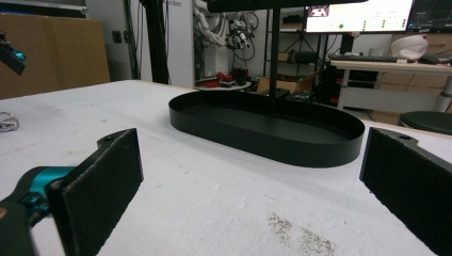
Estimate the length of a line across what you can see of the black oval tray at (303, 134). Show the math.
Actual size: about 25.4 cm
Opposite edges: (169, 111), (360, 144)
Apparent size = sqrt((360 - 169)^2 + (144 - 111)^2) = 194 px
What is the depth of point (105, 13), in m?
2.119
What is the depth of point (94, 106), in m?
0.463
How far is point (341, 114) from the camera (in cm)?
34.3
